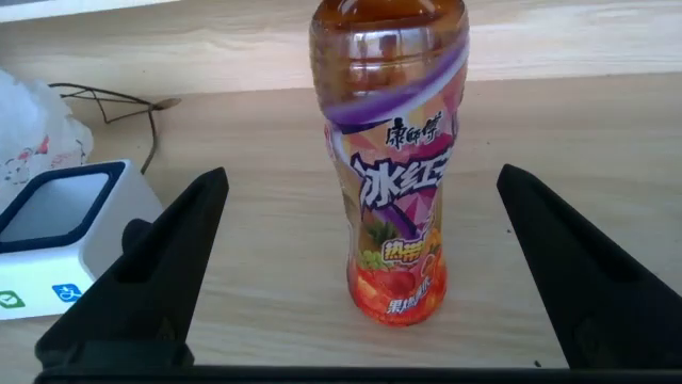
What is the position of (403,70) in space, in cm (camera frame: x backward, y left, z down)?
(-12.1, -2.2, -4.2)

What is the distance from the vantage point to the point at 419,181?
0.488 feet

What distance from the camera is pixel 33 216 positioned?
0.287 meters

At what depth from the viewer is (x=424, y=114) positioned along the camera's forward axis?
13.0cm

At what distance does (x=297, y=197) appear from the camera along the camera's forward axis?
0.363 metres

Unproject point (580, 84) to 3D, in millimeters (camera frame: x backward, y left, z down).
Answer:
(-451, -312, -139)

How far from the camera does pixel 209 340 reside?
24.1cm

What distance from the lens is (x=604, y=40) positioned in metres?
0.429

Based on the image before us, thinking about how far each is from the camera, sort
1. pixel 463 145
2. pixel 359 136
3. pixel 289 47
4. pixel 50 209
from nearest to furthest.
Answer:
1. pixel 359 136
2. pixel 50 209
3. pixel 463 145
4. pixel 289 47

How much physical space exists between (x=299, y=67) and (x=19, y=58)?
1.960 ft

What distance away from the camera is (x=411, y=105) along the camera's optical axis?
0.126 metres

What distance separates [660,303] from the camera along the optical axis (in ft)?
0.231

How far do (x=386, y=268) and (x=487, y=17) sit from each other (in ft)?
1.315

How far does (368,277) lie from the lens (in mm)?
202

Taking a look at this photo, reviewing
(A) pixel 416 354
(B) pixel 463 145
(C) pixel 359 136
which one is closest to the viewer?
(C) pixel 359 136

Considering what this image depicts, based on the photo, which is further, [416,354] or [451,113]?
[416,354]

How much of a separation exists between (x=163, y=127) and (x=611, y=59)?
63.9cm

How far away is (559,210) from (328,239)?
0.226 metres

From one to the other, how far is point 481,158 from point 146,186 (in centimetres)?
34.2

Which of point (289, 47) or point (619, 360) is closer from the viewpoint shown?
point (619, 360)

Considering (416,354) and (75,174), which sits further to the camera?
(75,174)

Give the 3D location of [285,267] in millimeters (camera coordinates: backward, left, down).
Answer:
(-287, 46, 62)

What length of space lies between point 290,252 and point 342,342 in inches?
3.83
